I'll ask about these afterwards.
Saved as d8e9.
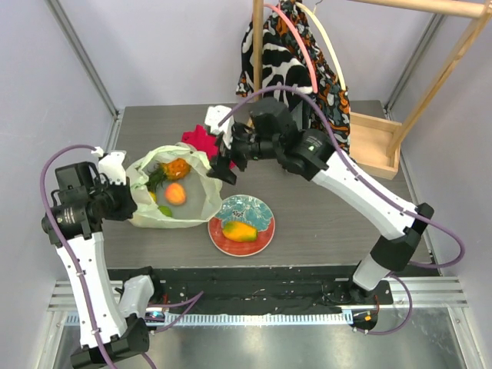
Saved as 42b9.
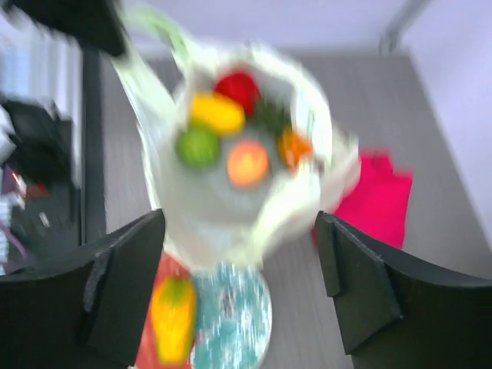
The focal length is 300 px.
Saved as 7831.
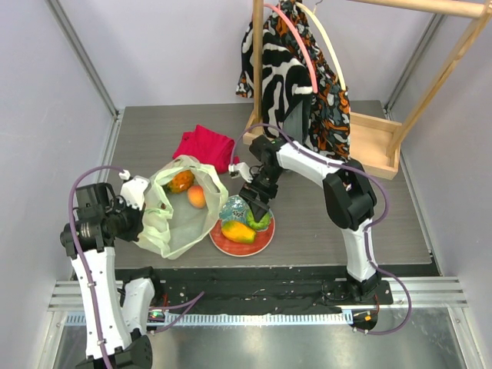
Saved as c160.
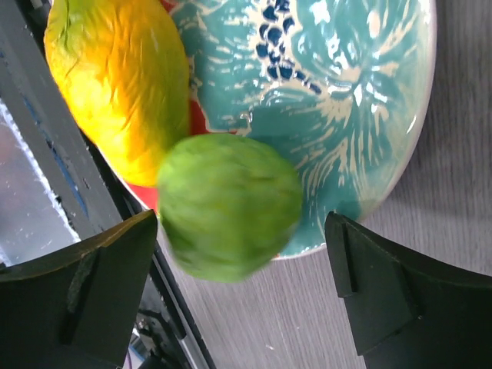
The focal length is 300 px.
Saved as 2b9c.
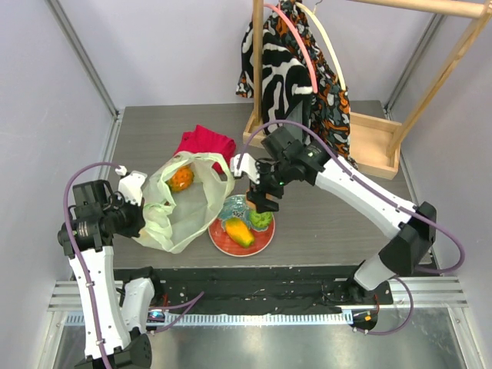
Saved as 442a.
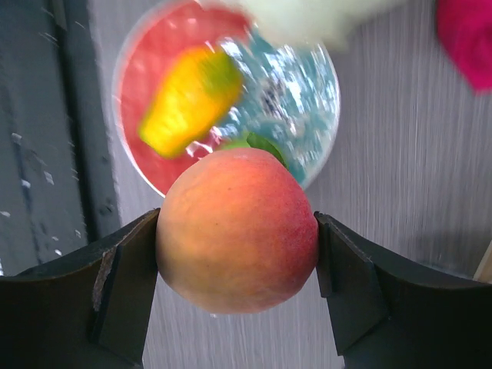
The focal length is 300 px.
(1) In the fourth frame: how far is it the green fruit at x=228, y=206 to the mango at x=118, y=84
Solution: roughly 73 mm
